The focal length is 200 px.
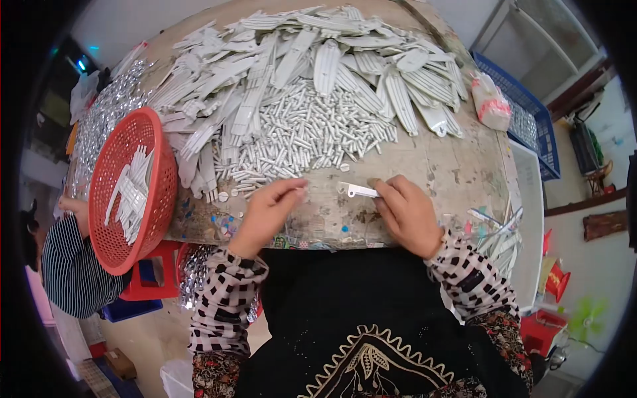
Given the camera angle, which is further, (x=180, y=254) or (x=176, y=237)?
(x=180, y=254)

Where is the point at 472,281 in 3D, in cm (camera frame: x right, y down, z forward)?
(21.8, 12.7, 24.4)

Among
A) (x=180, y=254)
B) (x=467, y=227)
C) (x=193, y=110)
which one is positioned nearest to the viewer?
(x=193, y=110)

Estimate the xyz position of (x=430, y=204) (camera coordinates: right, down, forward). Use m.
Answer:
(0.142, 0.006, 0.275)

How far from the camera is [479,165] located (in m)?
0.40

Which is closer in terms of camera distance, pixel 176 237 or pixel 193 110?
pixel 193 110

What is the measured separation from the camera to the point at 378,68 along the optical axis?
383 mm

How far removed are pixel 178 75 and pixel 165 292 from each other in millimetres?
1532

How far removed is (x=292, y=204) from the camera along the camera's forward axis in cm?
29.9

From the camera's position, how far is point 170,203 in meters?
0.33

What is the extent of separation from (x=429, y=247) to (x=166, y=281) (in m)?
1.74

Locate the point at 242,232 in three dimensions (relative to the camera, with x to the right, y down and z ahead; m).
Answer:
(-0.129, 0.045, 0.271)

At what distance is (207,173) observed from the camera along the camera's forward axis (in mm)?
384

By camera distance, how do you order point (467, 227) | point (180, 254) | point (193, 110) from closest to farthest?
point (193, 110) < point (467, 227) < point (180, 254)

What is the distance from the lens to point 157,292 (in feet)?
3.58

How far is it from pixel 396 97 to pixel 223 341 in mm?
573

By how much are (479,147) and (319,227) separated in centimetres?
44.5

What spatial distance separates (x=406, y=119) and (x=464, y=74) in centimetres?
34.9

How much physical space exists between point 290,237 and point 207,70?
0.45 m

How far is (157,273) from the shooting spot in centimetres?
103.5

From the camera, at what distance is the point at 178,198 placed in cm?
38.1

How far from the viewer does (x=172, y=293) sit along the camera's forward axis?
1.03 m
